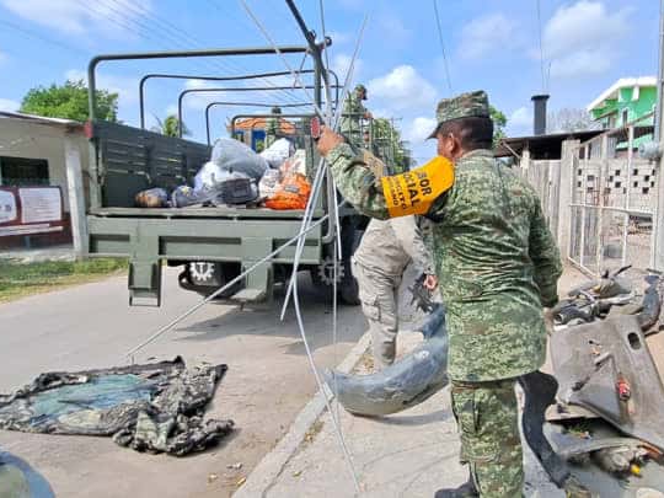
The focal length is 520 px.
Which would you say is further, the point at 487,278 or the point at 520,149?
the point at 520,149

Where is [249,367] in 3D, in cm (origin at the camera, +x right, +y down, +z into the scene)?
(-65, 96, 432)

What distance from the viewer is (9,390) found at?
4.04m

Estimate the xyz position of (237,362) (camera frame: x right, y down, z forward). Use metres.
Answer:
(-0.77, 0.94, 4.46)

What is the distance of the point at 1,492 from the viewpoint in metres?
1.60

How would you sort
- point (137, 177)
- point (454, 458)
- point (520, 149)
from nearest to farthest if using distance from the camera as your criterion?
point (454, 458)
point (137, 177)
point (520, 149)

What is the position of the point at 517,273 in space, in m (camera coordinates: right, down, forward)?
(0.68, 0.09, 1.84)

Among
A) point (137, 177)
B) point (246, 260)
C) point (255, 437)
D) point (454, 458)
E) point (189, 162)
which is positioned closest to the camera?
point (454, 458)

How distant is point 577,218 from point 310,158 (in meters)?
5.36

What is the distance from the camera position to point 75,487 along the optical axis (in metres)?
2.72

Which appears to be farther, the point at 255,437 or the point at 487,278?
the point at 255,437

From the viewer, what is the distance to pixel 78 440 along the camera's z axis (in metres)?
3.23

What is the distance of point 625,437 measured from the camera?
2.42 m

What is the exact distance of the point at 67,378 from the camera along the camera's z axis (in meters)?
4.00

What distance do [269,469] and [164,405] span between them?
1200 millimetres

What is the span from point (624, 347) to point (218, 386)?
2.75 meters

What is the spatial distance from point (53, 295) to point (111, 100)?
29.4m

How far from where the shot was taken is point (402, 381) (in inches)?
115

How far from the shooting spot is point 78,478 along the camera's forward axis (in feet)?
9.17

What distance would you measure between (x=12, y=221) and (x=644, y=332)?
971cm

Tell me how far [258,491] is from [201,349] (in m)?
2.58

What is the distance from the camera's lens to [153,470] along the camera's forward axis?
2.84 meters
